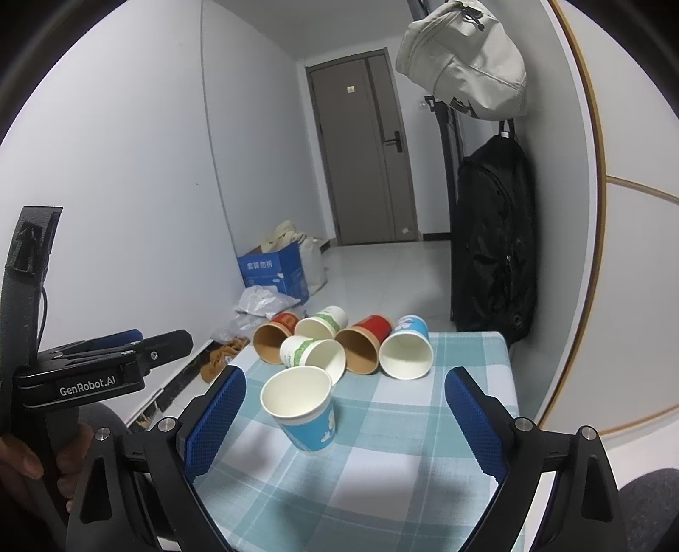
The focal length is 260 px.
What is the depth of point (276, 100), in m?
1.648
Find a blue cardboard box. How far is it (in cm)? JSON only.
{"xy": [279, 269], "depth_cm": 133.3}
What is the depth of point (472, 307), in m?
0.480
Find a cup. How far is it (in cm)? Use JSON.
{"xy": [298, 399], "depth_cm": 25.7}
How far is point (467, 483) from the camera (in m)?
0.174
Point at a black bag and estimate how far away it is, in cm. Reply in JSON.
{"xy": [493, 217], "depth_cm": 37.0}
